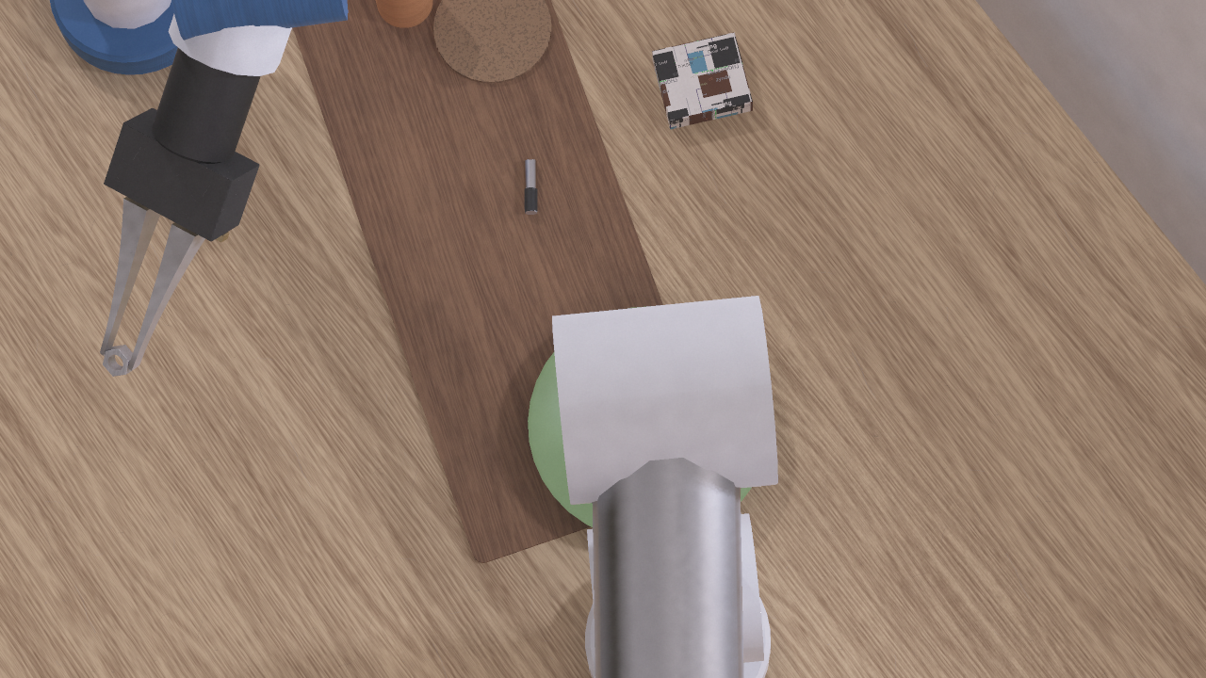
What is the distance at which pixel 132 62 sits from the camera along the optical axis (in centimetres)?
270.1

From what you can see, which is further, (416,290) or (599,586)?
(416,290)

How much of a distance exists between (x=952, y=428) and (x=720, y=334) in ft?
2.651

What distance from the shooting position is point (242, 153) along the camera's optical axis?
2707 mm

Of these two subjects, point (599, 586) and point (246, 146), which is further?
point (246, 146)

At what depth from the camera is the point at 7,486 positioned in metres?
2.631

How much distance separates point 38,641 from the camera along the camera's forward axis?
2.593 meters

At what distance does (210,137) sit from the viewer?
7.377 feet

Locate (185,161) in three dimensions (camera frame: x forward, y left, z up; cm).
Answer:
(226.2, 28.3, 12.0)

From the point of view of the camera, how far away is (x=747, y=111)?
8.863 ft

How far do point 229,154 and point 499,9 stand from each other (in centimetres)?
51.0

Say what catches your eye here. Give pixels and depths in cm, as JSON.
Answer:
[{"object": "battery", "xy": [530, 186], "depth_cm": 267.7}]

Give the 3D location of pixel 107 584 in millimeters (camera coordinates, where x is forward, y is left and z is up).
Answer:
(2605, 385, -191)

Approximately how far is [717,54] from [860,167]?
147mm

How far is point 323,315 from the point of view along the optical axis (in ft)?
8.740

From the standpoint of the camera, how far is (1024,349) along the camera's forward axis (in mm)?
2636

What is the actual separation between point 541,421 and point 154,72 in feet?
1.451

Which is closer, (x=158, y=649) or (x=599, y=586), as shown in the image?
(x=599, y=586)
